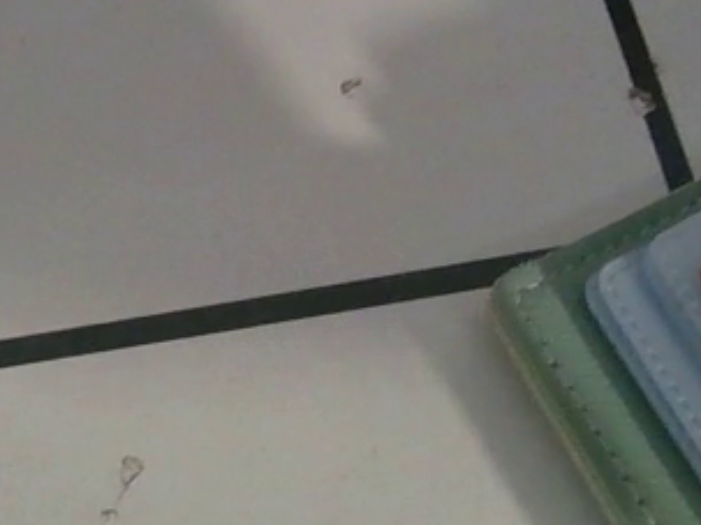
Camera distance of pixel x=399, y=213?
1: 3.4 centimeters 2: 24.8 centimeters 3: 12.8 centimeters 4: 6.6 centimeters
3
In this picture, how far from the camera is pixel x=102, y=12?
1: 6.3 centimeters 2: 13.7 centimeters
2
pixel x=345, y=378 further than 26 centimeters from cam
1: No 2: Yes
1
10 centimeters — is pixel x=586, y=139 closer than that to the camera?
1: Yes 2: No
2
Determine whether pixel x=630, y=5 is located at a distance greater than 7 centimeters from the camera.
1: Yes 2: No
1
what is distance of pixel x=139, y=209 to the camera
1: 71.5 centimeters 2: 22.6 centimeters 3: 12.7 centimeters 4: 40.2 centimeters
3
